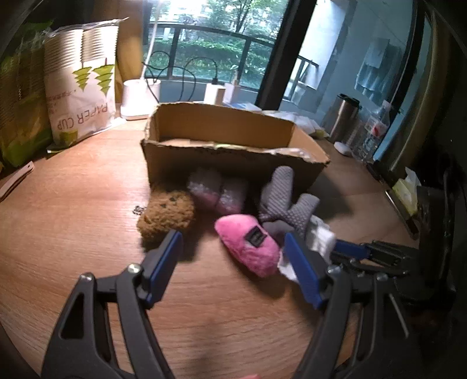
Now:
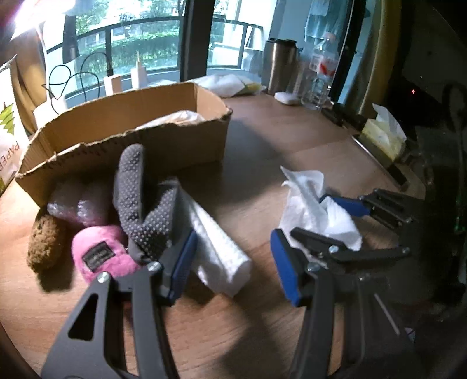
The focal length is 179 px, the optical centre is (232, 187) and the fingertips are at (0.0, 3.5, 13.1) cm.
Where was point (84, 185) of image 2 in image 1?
[223, 178]
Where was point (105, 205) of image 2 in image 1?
[243, 199]
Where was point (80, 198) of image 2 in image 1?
[223, 188]
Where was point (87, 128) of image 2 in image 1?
[200, 125]
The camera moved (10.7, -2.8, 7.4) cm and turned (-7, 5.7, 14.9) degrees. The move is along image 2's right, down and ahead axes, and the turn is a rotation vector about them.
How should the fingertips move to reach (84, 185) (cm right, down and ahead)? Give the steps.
In image 1: (223, 178)
Lens distortion: too large to triangulate
Depth ≈ 12.9 cm
Right of the camera ≈ -14.2 cm
Down from the camera ≈ -0.2 cm
From the fingertips = (right, down, depth) − fingertips = (-14.2, -0.2, 12.9) − (0.0, 3.5, 13.1) = (-14.2, -3.7, -0.2) cm
Between the fingers? no
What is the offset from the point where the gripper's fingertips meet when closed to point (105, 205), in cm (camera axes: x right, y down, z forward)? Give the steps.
In image 1: (243, 199)
Lens distortion: too large to triangulate
Depth ≈ 13.1 cm
Right of the camera ≈ -11.3 cm
Down from the camera ≈ 1.6 cm
From the fingertips = (right, down, depth) − fingertips = (-11.3, 1.6, 13.1) − (0.0, 3.5, 13.1) = (-11.3, -1.9, 0.0) cm
Between the fingers? no
